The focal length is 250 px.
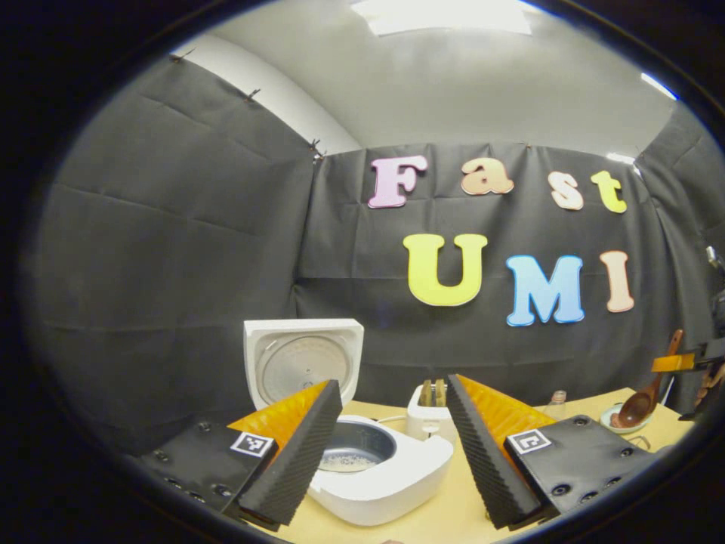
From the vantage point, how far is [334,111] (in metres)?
2.442

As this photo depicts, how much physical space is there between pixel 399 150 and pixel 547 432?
1.499 meters

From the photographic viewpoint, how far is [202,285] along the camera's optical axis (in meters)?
0.757

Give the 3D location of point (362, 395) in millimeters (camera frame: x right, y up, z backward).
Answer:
(-19, -634, -966)

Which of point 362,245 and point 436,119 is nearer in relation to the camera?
point 362,245

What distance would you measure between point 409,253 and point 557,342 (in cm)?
79.9

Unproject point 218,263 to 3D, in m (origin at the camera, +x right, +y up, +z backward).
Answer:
(-0.572, 0.040, -0.833)

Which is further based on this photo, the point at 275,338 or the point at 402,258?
the point at 402,258

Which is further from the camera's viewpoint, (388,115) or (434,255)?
(388,115)

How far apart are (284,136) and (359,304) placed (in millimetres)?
1161

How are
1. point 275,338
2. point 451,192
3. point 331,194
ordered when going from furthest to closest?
point 331,194, point 451,192, point 275,338

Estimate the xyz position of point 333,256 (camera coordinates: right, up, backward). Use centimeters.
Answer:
(-14.7, 8.7, -119.7)

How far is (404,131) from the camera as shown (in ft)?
8.740

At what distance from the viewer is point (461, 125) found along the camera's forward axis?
2.229 meters

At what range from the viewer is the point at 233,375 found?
0.816m

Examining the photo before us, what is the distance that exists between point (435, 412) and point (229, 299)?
860 millimetres

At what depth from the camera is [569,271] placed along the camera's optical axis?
741mm

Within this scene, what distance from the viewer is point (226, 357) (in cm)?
81.1

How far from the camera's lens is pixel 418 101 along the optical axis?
2030 mm

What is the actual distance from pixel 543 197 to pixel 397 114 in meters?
2.377

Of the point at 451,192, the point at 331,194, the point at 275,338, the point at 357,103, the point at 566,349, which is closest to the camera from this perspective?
the point at 275,338

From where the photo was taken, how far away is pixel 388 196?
1183 mm

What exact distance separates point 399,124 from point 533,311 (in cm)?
292.6
